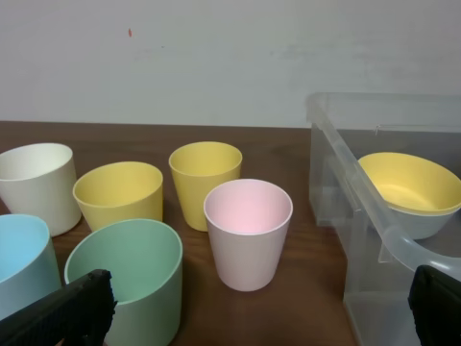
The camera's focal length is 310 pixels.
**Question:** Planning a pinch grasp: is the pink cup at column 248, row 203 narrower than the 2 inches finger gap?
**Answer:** no

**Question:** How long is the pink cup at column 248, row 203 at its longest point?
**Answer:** around 3.9 inches

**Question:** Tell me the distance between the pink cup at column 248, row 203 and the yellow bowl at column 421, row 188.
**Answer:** around 8.7 inches

